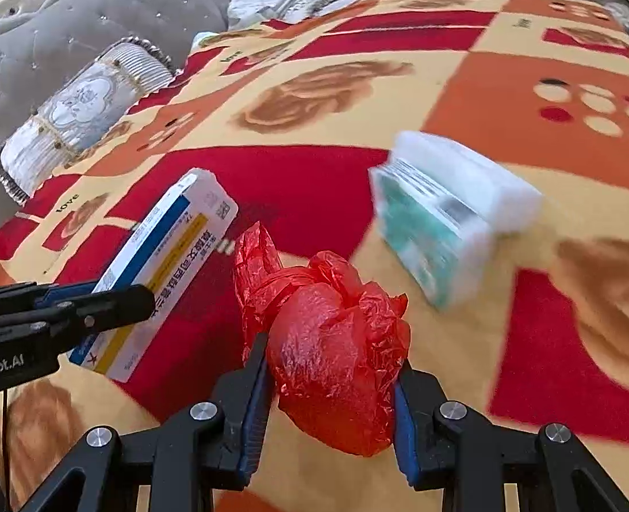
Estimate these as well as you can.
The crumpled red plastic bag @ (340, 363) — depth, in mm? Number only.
88
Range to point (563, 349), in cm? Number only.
14.1
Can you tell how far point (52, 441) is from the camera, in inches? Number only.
7.2
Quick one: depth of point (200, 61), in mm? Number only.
821
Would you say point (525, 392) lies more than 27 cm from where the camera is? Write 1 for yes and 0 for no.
0
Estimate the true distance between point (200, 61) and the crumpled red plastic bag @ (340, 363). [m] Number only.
0.969
